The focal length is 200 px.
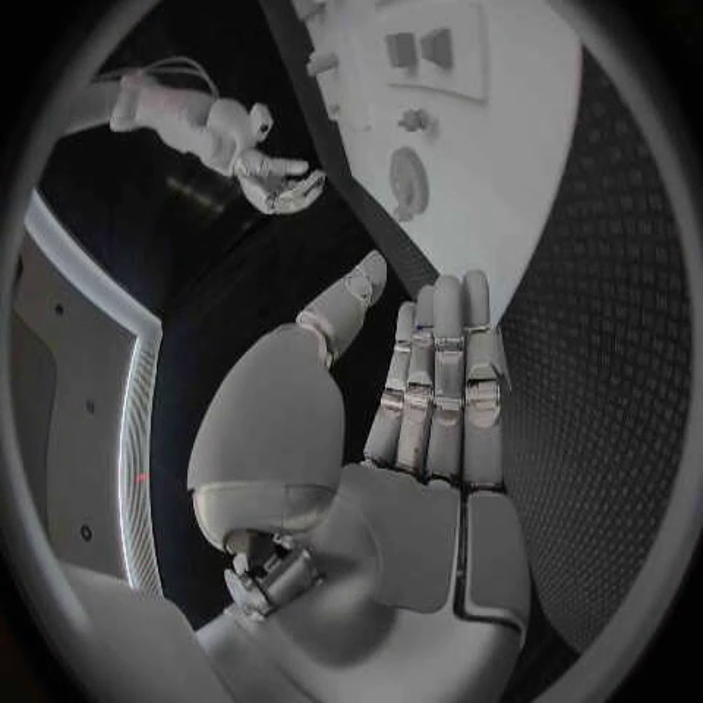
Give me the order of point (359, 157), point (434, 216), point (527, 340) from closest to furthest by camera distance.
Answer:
point (527, 340) → point (434, 216) → point (359, 157)

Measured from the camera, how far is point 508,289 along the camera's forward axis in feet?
0.442

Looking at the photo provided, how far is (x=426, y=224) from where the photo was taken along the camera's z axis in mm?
210

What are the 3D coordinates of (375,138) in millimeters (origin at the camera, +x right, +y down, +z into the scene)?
(28, -223, 200)

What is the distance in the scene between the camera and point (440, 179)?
0.470ft

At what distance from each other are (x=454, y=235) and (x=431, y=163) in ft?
0.199

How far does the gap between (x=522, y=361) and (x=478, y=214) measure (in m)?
0.122

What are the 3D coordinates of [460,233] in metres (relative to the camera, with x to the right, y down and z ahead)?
(0.101, -0.090, 0.160)

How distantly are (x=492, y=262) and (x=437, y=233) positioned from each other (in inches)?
3.12

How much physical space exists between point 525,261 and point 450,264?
102 mm

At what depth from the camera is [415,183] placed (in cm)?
16.7

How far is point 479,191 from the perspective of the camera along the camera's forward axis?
0.112m

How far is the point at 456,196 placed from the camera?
0.453ft

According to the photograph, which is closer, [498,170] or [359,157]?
[498,170]

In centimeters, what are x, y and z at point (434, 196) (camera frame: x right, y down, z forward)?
(8.0, -12.4, 16.6)

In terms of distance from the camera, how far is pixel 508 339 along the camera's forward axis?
166mm

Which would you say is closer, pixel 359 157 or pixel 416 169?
pixel 416 169

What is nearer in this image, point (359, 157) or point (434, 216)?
point (434, 216)

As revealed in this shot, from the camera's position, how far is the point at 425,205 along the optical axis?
18.7 centimetres

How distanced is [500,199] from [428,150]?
7.8 centimetres

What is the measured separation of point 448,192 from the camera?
143mm

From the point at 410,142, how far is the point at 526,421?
27.1cm

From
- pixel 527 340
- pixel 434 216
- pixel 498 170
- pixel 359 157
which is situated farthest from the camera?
pixel 359 157
